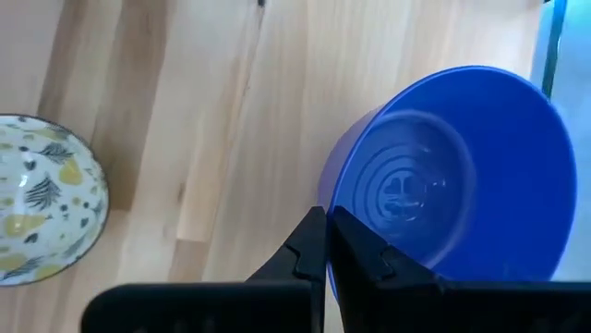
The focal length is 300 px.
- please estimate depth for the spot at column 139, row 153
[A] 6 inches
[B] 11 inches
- [B] 11 inches
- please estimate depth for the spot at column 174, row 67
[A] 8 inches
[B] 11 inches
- [B] 11 inches
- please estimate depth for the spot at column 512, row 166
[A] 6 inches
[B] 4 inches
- [A] 6 inches
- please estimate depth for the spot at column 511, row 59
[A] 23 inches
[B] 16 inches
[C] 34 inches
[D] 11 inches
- [B] 16 inches
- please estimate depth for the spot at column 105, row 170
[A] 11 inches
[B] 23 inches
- [A] 11 inches
